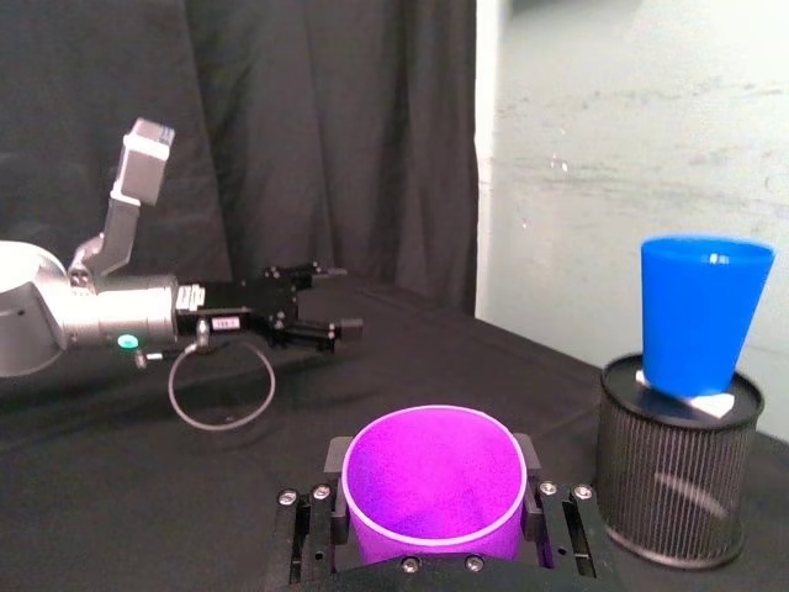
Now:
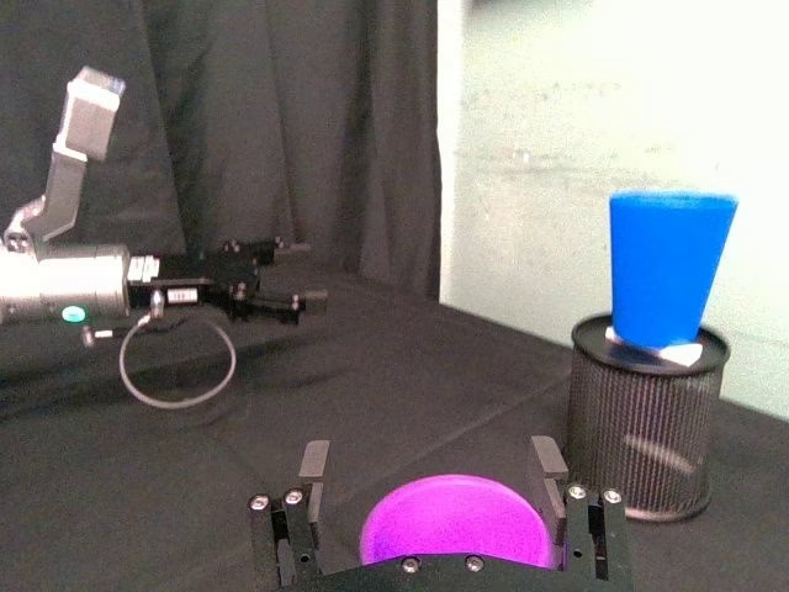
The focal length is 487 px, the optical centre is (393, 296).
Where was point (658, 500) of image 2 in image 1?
[687, 546]
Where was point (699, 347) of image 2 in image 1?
[731, 398]
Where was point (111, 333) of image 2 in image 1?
[161, 355]
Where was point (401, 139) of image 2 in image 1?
[438, 149]
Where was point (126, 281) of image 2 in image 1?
[174, 310]
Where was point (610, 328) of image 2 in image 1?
[640, 372]
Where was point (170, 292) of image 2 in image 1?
[215, 321]
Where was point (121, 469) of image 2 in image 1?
[170, 487]
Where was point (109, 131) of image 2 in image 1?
[160, 177]
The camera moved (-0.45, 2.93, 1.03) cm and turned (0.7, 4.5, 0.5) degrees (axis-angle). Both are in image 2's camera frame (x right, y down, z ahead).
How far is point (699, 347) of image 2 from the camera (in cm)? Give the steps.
Same point in image 1: (731, 398)
Lens distortion: small
With the camera's turn undone = (731, 398) rotated by (-0.7, -4.5, -0.5) degrees = (679, 396)
Shift in y = 396 - 347 = 49 px
Pixels from centre = 396 - 296 = 100 px
Depth = (focal length * move down - pixels from centre * move ahead) / shift = (487 * 2.93 - 100 * 1.03) / 49 = (1426.91 - 103) / 49 = 1323.91 / 49 = 27.0 cm
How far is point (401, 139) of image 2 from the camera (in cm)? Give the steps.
Same point in image 1: (438, 149)
Lens distortion: small
With the camera's turn undone = (438, 149) rotated by (-0.7, -4.5, -0.5) degrees = (398, 156)
Shift in y = 156 - 139 = 17 px
Pixels from centre = 156 - 296 = -140 px
Depth = (focal length * move down - pixels from centre * move ahead) / shift = (487 * 2.93 - (-140) * 1.03) / 17 = (1426.91 - (-144.2)) / 17 = 1571.11 / 17 = 92.4 cm
